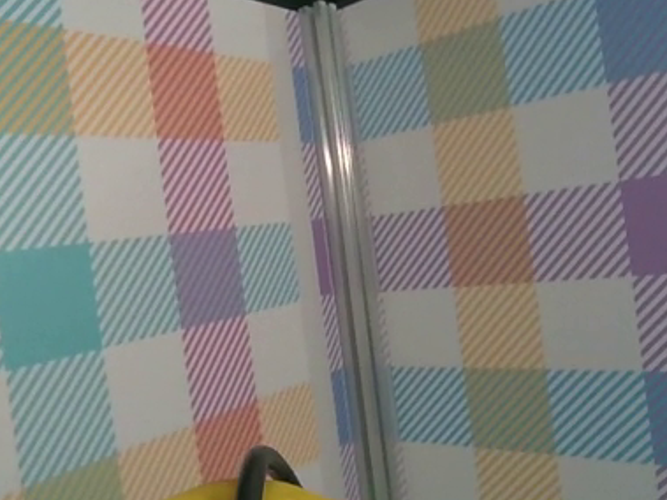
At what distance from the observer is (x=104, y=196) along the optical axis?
56.1 centimetres

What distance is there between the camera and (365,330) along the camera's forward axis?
2.662 feet

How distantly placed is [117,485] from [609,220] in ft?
1.635

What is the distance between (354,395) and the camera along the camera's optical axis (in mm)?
812

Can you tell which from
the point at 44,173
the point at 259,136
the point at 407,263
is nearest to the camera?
the point at 44,173

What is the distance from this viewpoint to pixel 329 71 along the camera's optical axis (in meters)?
0.798

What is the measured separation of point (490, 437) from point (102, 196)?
0.477m

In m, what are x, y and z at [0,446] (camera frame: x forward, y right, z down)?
(0.468, -0.239, 0.142)

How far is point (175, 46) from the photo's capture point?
2.107ft

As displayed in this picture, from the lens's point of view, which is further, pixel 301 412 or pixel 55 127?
pixel 301 412

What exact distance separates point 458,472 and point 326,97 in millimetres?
445

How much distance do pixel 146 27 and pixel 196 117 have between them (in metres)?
0.094

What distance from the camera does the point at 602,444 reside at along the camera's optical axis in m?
0.696

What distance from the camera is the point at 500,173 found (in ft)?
2.382

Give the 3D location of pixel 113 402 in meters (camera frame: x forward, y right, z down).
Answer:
(0.552, -0.182, 0.126)

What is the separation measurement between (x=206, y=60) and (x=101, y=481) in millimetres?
405

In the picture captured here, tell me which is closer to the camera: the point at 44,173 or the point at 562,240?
the point at 44,173

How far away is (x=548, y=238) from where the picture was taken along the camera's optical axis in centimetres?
70.6

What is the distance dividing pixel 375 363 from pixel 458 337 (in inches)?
4.08

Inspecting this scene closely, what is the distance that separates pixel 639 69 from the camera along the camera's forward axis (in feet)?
2.125

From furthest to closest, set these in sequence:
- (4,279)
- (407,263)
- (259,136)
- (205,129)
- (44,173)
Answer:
(407,263), (259,136), (205,129), (44,173), (4,279)

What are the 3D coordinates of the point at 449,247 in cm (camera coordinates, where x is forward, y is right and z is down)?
(76.5, 12.2, -0.3)

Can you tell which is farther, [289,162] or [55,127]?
[289,162]
